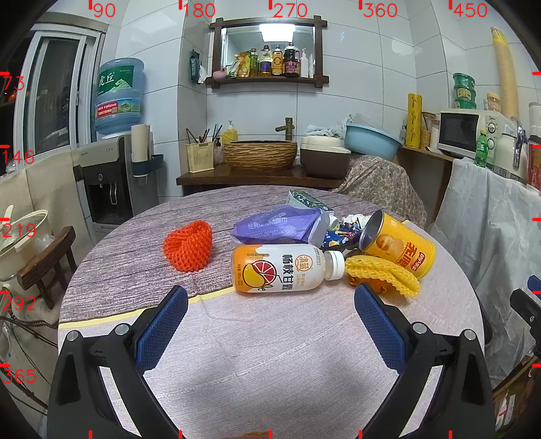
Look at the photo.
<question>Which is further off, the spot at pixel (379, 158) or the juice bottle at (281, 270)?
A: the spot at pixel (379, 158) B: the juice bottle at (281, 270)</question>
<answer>A</answer>
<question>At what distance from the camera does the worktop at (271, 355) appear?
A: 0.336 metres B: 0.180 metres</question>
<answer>B</answer>
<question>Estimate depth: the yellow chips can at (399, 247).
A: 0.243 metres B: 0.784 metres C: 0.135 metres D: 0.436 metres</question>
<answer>A</answer>
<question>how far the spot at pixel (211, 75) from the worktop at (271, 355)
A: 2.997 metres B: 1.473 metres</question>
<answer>B</answer>
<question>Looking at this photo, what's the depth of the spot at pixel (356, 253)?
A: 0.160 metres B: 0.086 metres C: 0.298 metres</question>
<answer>C</answer>
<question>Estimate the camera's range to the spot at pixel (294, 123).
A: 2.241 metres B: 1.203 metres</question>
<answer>B</answer>
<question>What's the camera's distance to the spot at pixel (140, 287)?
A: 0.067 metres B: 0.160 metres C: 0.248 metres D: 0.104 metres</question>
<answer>C</answer>
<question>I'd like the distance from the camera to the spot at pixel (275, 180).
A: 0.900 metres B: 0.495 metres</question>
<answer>A</answer>
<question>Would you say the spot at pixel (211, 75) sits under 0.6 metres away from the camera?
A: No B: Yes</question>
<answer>A</answer>
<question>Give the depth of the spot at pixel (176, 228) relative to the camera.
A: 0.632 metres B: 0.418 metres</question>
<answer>B</answer>
